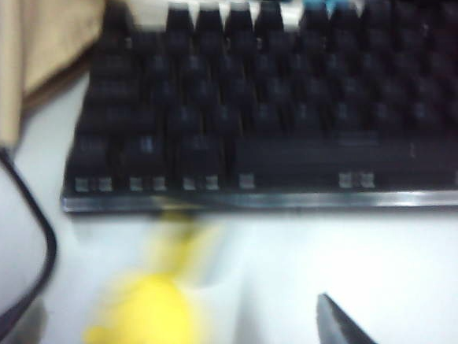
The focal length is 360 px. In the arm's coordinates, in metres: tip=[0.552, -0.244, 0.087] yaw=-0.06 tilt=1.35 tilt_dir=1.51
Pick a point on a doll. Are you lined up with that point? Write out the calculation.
Doll: at (147, 312)
Spot straight below the gripper: below the picture
Error right in the picture ≈ -0.014 m
Error up in the picture ≈ 0.018 m
Picture right, in the arm's axes = (cos(yaw), sin(yaw)) = (cos(-0.06), sin(-0.06)) = (0.998, -0.060)
Picture up, in the arm's axes = (-sin(yaw), cos(yaw)) = (0.060, 0.998)
Move = error right × picture right + error up × picture up = -0.014 × (0.998, -0.060) + 0.018 × (0.060, 0.998) = (-0.013, 0.019) m
New position = tip + move = (0.552, -0.244) + (-0.013, 0.019) = (0.539, -0.225) m
Distance to move = √((-0.013)² + 0.019²) = 0.023 m
Lined up (within 0.02 m)? 0.023 ≥ 0.02, so no
